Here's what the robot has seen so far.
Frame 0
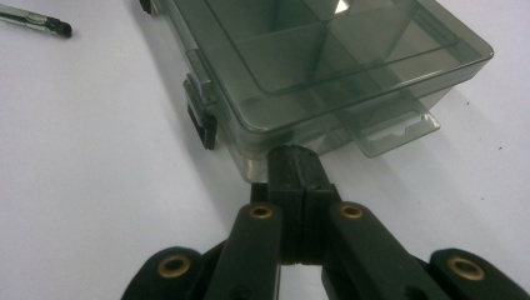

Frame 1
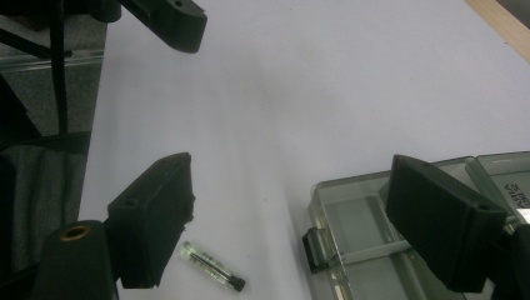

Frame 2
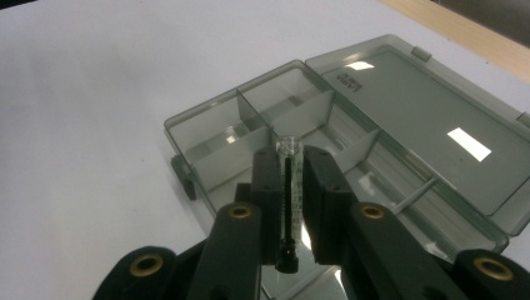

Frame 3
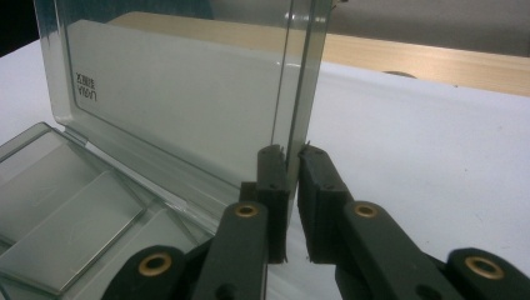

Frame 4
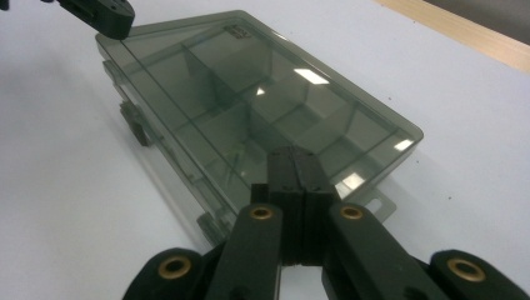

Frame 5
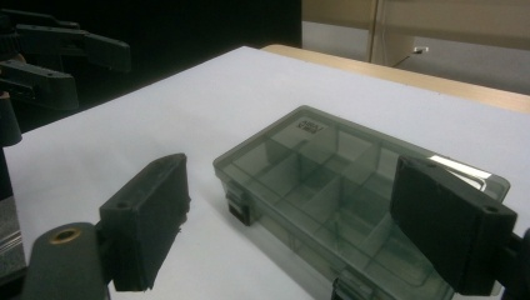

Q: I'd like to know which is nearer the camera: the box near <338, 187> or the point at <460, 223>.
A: the point at <460, 223>
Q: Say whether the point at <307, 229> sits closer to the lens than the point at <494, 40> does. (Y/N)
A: Y
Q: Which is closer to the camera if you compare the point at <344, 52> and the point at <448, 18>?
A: the point at <448, 18>
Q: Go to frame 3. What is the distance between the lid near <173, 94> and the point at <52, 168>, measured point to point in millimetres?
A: 91 mm
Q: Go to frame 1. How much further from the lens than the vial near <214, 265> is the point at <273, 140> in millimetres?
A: 60 mm
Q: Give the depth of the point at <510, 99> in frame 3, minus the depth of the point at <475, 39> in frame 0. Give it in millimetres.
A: 49 mm
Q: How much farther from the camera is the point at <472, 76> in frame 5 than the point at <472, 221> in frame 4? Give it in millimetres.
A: 1600 mm
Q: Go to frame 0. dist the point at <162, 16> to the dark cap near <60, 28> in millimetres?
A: 61 mm
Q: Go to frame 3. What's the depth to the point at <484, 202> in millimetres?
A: 143 mm
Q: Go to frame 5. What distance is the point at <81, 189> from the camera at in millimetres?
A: 316 mm
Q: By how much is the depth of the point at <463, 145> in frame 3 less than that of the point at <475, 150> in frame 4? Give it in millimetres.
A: 50 mm
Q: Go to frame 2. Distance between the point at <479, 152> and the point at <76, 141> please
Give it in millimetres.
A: 356 mm
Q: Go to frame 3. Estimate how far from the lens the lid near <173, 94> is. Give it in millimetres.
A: 155 mm
